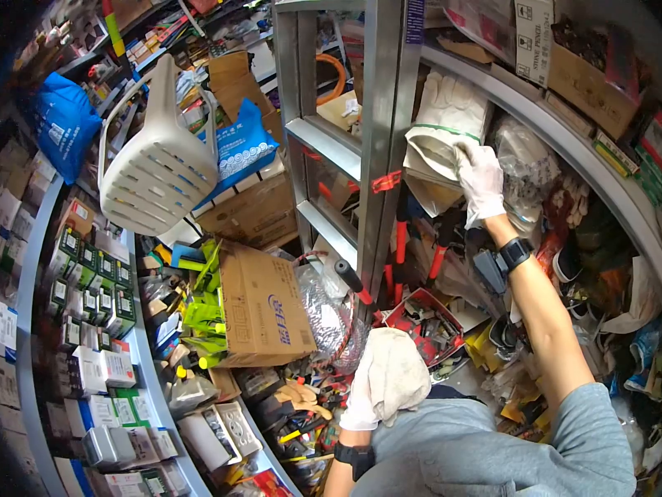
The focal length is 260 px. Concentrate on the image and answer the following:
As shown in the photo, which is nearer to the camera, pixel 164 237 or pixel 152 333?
pixel 152 333

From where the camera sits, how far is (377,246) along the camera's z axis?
71.1 centimetres

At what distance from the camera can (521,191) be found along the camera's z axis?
0.384m

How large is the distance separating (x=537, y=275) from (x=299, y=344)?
0.799 meters

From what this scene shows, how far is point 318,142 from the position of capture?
0.588m

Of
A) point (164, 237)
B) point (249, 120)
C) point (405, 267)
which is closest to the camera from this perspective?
point (249, 120)

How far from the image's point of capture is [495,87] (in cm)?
31.7

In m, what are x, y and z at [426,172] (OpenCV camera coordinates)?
(0.176, -0.143, 0.437)

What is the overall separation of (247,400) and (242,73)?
197.7 centimetres

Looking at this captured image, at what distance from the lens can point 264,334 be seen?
0.766 meters

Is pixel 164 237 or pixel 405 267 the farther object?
pixel 405 267

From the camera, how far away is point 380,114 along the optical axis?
0.382m

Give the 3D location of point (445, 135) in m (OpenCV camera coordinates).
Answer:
(0.200, -0.203, 0.389)

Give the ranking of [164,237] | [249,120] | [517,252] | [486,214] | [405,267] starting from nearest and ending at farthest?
[517,252], [486,214], [249,120], [164,237], [405,267]

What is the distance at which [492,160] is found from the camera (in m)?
0.329

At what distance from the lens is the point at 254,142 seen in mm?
693

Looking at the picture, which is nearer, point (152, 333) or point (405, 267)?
point (152, 333)

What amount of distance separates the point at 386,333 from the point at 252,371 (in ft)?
2.535

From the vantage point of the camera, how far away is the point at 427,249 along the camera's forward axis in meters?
1.074

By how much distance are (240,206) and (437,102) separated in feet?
2.193

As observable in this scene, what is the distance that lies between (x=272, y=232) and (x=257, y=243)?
0.087 meters

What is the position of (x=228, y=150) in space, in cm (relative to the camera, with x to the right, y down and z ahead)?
(-32.0, -30.3, 70.4)

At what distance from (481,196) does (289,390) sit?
1.054m
